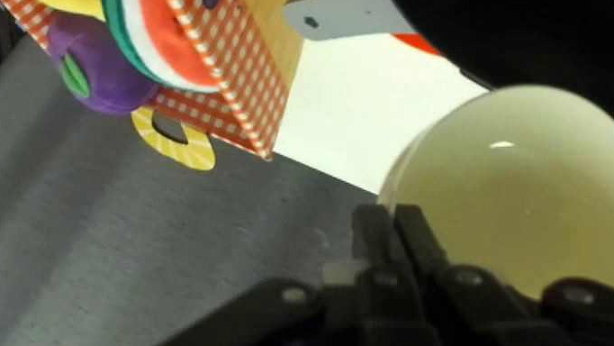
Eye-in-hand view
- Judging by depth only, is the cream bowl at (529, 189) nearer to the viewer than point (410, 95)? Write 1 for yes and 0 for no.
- 1
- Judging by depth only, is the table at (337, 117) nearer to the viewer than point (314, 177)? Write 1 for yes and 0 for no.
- 1
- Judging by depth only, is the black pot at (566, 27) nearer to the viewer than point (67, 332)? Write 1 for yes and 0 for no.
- 1
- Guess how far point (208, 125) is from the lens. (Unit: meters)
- 0.427 m.
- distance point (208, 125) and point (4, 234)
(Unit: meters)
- 0.981 m.
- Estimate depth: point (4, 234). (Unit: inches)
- 49.0 in.
